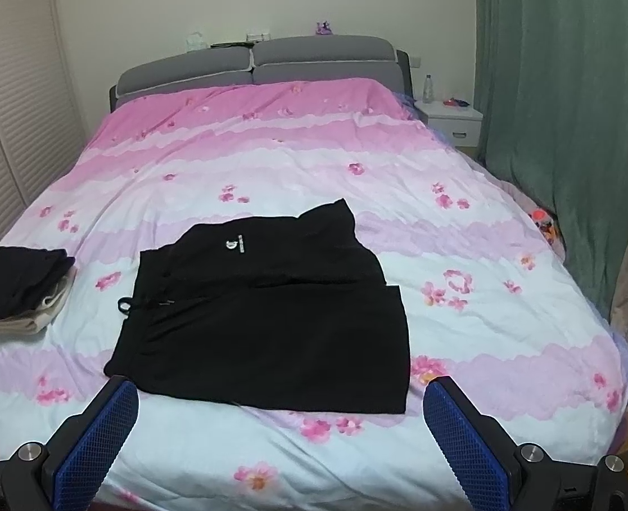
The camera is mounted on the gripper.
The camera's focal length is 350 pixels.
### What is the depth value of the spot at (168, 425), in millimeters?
Around 432 mm.

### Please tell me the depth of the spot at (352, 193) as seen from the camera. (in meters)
Around 0.897 m.

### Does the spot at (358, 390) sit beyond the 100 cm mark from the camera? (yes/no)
No.

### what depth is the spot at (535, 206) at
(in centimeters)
Around 161.1 cm.

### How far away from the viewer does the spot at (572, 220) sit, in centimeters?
Around 137.1 cm.

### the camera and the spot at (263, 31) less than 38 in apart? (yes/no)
No.

